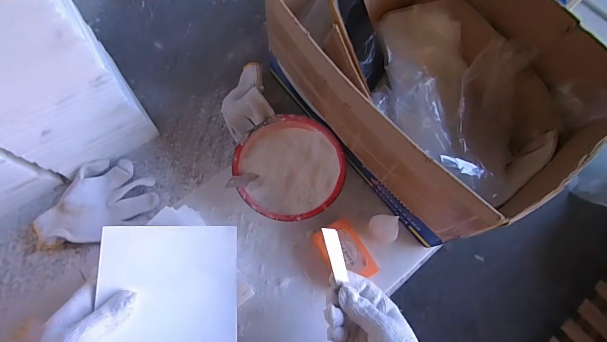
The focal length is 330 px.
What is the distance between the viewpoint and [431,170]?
358 millimetres

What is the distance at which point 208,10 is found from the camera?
0.67m

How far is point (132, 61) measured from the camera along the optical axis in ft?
2.04

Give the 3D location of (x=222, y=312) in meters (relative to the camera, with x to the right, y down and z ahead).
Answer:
(-0.099, 0.173, 0.405)

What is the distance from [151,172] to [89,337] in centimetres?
28.7

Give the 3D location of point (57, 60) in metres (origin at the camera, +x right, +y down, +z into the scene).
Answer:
(-0.268, -0.120, 0.361)

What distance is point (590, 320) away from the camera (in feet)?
3.61

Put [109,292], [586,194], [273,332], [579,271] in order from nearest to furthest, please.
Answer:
[109,292]
[273,332]
[579,271]
[586,194]

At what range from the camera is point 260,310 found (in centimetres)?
47.6

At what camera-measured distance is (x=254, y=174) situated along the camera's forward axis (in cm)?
51.4

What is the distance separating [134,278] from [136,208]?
175mm

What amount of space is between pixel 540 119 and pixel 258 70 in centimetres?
44.5

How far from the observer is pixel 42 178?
49.8cm

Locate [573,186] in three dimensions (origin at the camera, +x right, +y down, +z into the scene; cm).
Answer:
(113.5, 6.6, 139.2)

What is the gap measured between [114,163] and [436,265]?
45.42 inches

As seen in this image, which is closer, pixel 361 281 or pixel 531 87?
pixel 361 281

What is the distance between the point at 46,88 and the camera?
385mm

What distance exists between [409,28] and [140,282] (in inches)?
21.39

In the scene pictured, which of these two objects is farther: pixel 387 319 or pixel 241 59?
pixel 241 59

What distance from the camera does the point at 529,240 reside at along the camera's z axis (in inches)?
47.42

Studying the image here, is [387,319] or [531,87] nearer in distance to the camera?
[387,319]

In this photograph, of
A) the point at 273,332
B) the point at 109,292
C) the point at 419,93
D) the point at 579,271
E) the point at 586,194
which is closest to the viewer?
the point at 109,292

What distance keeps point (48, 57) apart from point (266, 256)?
36.3cm
